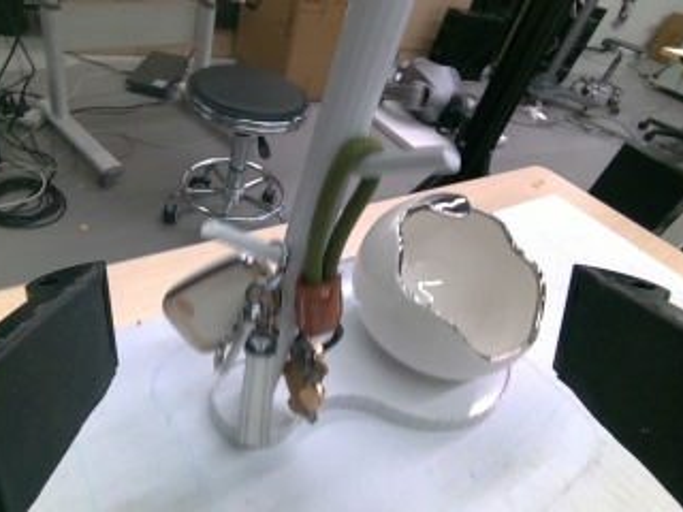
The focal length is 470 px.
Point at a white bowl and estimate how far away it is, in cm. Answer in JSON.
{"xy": [449, 286], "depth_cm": 37.0}
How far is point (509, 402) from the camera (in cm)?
35.2
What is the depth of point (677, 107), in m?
3.826
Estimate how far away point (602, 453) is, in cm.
33.5
